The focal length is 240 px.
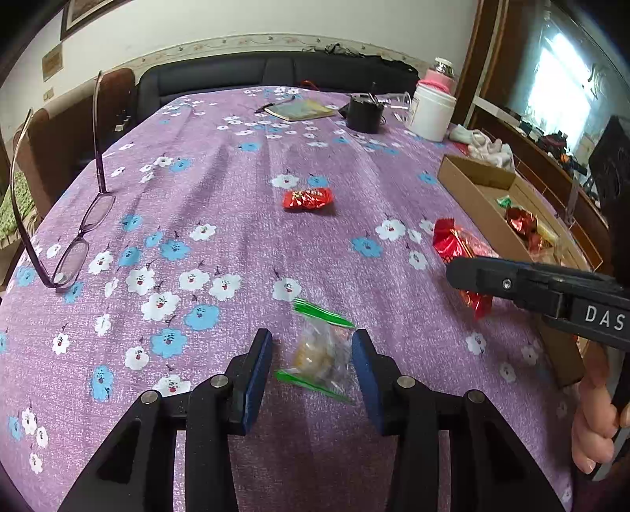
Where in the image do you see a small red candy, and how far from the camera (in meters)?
(308, 199), 0.192 meters

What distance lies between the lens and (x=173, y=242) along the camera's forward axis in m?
0.164

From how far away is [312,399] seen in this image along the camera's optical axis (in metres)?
0.113

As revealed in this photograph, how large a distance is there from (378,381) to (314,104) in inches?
18.96

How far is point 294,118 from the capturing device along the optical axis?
344mm

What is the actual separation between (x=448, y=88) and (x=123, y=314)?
659 millimetres

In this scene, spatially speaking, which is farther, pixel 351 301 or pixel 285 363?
pixel 351 301

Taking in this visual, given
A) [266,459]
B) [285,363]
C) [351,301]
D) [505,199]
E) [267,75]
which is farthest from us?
[267,75]

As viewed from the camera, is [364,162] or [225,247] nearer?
[225,247]

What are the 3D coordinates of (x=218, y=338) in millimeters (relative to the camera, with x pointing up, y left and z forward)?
(-38, 53, 127)

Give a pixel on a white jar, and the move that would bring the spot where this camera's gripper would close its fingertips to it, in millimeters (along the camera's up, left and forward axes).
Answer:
[431, 112], offset (332, -225, 209)

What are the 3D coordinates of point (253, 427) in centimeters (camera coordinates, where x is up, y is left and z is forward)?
(-7.8, 2.9, 10.0)

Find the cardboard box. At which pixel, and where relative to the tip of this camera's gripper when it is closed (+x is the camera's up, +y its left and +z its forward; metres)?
(473,197), offset (0.118, -0.182, 0.089)

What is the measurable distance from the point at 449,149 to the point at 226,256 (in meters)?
0.454

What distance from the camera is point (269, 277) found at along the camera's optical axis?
0.155 metres

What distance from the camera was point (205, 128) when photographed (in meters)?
0.304

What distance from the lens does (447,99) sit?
309 millimetres

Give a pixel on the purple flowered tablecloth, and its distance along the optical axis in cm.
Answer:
(236, 236), 17.4 cm

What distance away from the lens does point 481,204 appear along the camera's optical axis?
0.685 ft

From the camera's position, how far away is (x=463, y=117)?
1.156m

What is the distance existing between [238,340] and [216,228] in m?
0.095
